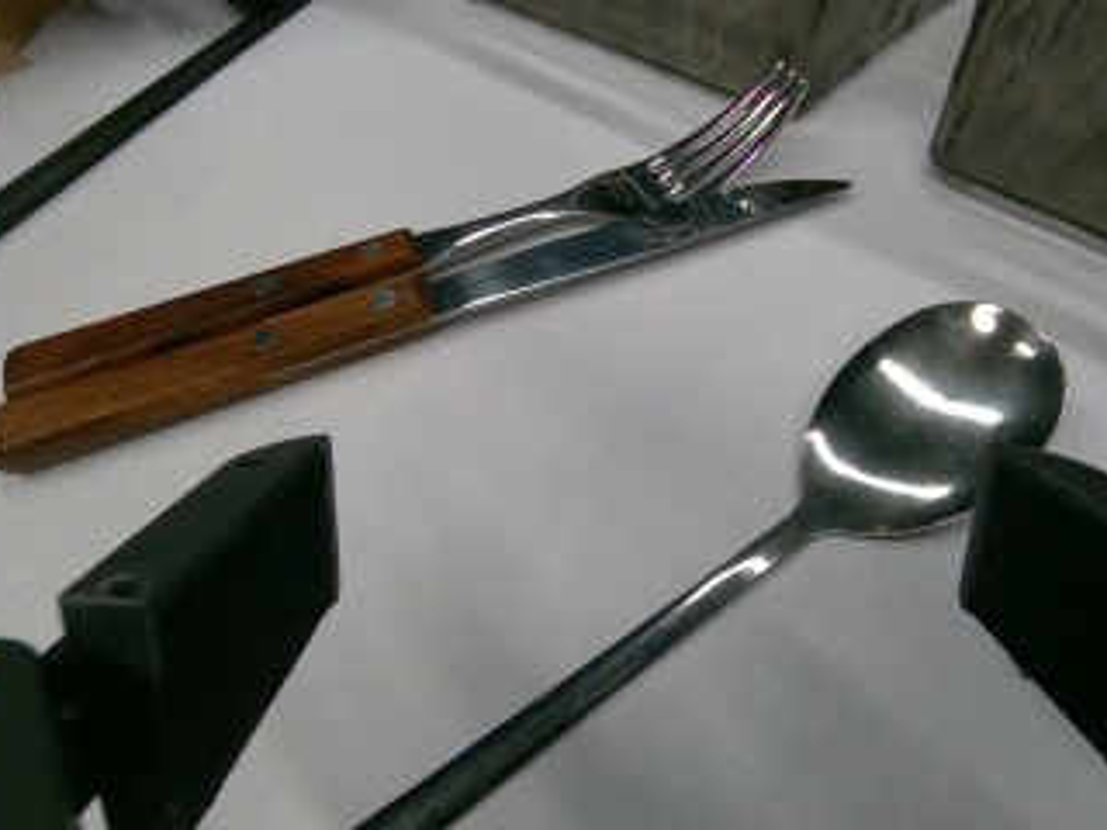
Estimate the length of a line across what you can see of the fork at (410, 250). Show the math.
True span ≈ 19.5 cm
Edges: (17, 397), (792, 109)
Span in the image = √((792 − 17)² + (397 − 109)²) = 827 px
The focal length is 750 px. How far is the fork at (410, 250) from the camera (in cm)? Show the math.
Depth = focal length × true span / span in the image = 750 × 19.5 / 827 = 17.7 cm
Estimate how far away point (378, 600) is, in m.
0.14
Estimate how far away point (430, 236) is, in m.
0.18
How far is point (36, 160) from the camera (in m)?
0.24
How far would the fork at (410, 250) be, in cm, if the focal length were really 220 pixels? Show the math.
Depth = focal length × true span / span in the image = 220 × 19.5 / 827 = 5.2 cm
